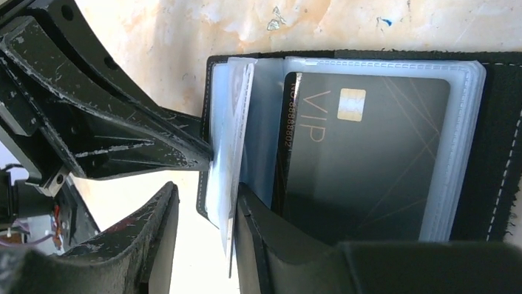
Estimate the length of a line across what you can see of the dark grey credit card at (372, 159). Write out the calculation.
Real size: about 6.4 cm
Edges: (278, 150), (433, 166)
Apparent size = sqrt((433 - 278)^2 + (166 - 150)^2) = 156 px
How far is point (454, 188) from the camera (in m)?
0.099
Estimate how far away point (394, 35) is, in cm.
11.9
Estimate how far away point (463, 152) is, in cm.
9.7
